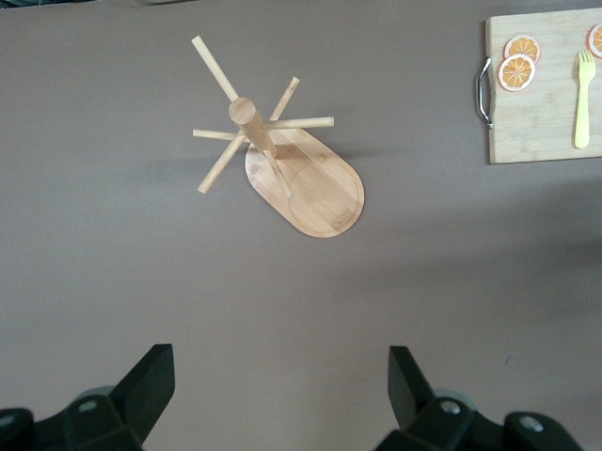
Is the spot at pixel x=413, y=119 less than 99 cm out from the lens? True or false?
True

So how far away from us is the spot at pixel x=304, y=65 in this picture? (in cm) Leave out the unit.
60.9

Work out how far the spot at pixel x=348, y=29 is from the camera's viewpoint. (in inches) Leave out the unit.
23.8

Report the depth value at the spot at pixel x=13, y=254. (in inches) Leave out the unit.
24.8

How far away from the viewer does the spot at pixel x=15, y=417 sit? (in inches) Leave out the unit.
4.0

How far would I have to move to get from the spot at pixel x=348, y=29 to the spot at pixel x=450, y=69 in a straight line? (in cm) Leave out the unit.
18.3

